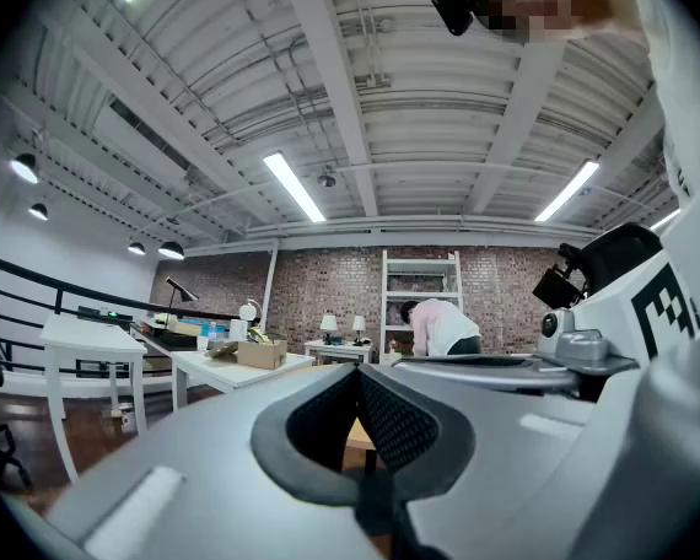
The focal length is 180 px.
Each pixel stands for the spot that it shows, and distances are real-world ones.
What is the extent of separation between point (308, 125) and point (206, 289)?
13.789 ft

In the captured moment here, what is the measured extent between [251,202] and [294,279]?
1534 millimetres

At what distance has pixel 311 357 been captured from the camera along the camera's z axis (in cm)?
136.5

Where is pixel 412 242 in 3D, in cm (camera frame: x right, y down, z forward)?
(104.6, -63.1, 298.6)

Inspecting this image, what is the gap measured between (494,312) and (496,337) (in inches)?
14.98

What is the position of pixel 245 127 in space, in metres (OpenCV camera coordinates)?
(-1.189, -1.705, 1.541)

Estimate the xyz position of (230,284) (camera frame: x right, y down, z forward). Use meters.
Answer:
(-2.648, 0.110, 3.702)

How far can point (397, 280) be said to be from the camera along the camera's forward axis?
2.898 metres

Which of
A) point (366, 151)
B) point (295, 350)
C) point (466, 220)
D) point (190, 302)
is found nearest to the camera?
point (366, 151)

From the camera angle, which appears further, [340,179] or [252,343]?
[340,179]

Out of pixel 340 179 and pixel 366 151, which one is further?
pixel 340 179

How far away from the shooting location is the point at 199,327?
1.201 m

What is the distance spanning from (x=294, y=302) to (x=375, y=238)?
1832 millimetres

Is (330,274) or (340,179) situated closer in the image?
(340,179)

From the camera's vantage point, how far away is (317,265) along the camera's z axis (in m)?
3.307

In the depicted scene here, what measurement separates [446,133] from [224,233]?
15.961 ft

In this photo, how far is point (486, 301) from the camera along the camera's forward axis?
247.7cm

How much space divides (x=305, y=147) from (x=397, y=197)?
1551 mm

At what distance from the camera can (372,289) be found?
2981mm

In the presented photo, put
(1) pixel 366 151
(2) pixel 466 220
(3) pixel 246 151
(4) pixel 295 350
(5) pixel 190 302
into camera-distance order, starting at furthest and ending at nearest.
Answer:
1. (5) pixel 190 302
2. (4) pixel 295 350
3. (2) pixel 466 220
4. (3) pixel 246 151
5. (1) pixel 366 151

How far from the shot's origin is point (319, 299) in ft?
10.323

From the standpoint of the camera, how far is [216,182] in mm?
2012

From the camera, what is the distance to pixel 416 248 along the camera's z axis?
2966 millimetres
